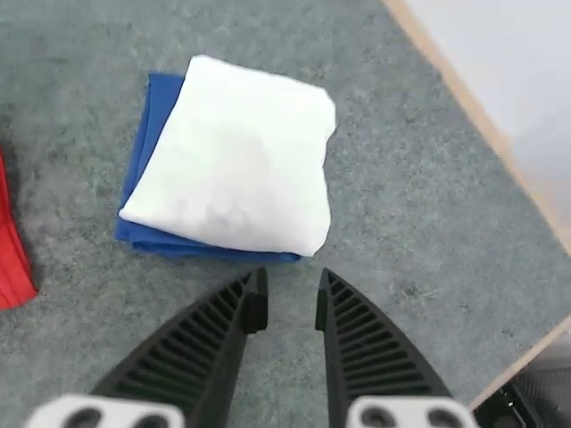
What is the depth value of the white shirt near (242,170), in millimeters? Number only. 279
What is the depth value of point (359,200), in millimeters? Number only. 338
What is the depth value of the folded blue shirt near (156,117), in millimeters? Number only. 292
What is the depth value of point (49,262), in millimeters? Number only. 262
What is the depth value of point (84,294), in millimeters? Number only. 262
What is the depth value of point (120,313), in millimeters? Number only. 265
